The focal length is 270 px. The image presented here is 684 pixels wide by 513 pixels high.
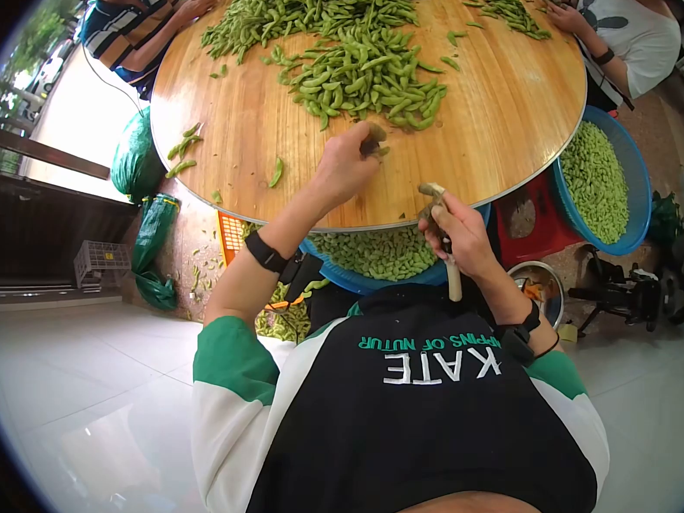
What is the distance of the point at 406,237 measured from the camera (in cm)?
57.3

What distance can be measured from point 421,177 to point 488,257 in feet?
0.518

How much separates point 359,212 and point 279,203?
0.422ft

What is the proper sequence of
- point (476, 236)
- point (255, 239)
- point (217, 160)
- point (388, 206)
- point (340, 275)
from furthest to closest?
point (340, 275) > point (217, 160) > point (388, 206) > point (255, 239) > point (476, 236)

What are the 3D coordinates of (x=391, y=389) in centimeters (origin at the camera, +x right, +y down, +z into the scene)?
(3.9, 11.1, 19.9)

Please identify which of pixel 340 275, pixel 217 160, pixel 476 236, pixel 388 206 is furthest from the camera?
pixel 340 275

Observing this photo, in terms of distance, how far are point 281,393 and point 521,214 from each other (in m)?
1.249

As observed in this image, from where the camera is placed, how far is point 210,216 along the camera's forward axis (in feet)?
4.361

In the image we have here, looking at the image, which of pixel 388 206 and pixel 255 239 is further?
pixel 388 206

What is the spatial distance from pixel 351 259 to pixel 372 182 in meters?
0.230

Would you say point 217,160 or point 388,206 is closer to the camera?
point 388,206

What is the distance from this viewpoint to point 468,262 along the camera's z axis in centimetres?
29.3

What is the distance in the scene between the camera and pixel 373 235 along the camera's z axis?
1.918 ft

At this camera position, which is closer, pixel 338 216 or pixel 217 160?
pixel 338 216

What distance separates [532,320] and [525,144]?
288 millimetres

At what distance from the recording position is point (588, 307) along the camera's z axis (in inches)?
37.45

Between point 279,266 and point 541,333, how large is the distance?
0.380 meters

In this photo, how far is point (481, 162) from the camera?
353 millimetres

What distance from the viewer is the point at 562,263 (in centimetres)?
98.5

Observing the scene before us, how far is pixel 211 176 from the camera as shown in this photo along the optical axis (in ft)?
1.429

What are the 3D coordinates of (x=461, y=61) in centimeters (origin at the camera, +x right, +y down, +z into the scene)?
(21.2, -36.1, 35.9)

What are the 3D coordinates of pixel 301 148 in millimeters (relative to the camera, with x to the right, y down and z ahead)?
(-69, -173, 405)

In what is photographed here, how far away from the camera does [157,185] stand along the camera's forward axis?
1.404 m
